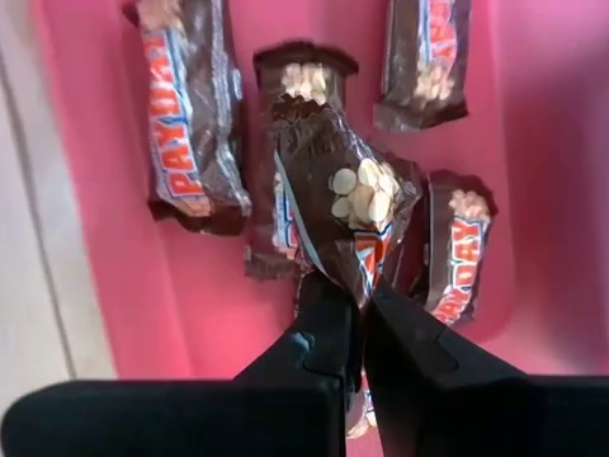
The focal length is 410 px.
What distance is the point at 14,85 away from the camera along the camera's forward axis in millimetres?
156

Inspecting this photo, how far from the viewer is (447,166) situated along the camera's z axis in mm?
196

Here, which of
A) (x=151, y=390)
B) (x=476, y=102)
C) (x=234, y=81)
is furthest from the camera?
(x=476, y=102)

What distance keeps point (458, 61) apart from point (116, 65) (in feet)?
0.46

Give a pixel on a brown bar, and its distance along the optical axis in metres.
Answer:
[344,205], 0.089 metres

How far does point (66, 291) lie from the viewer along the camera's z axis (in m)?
0.17

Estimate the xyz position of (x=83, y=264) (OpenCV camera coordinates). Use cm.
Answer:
(-8.9, 1.5, 16.9)

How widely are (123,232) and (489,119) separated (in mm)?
175

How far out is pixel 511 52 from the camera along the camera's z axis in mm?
190

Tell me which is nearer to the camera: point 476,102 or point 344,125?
point 344,125

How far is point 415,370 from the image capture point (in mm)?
65

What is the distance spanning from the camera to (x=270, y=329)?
188 mm

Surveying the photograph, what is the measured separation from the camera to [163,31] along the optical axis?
0.14m

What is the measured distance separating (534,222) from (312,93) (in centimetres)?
12.5

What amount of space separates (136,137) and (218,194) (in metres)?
0.05

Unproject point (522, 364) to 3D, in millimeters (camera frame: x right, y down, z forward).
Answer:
(107, 67, 198)

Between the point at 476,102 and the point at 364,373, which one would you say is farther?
the point at 476,102

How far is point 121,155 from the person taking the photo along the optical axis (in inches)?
6.56
